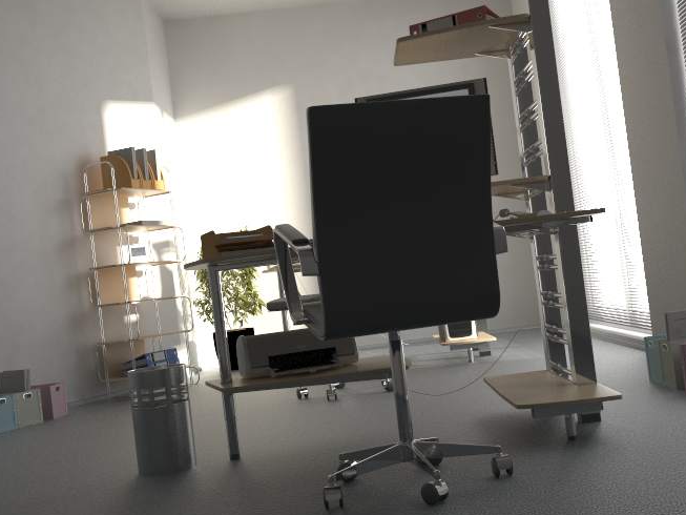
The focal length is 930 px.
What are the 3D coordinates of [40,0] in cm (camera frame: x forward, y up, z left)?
(630, 172, 202)

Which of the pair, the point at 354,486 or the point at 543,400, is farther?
the point at 543,400

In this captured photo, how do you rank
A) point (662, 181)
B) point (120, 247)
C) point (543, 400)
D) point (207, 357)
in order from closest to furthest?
point (543, 400) < point (662, 181) < point (120, 247) < point (207, 357)

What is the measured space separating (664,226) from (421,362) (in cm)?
205

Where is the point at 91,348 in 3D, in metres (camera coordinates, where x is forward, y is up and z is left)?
(6.35, -0.61, 1.69)

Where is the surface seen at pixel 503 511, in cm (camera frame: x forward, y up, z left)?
(226, -62, -39)

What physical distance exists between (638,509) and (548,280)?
67.0 inches

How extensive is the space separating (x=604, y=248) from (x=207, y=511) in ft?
13.6

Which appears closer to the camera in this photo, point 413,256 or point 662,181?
point 413,256

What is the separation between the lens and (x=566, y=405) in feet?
9.67

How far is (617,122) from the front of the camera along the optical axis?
592 centimetres

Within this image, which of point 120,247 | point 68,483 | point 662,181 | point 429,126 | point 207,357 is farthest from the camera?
point 207,357

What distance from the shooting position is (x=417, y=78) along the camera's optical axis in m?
7.99

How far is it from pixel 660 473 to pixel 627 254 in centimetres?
342

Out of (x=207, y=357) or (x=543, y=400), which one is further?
(x=207, y=357)

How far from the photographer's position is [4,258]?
228 inches

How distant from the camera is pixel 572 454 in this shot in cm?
279

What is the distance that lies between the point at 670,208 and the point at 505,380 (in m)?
1.56

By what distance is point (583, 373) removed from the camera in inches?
129

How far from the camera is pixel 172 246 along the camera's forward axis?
24.0ft

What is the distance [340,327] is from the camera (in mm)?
2415

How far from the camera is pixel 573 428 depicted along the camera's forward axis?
9.85 ft

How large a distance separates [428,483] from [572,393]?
870mm
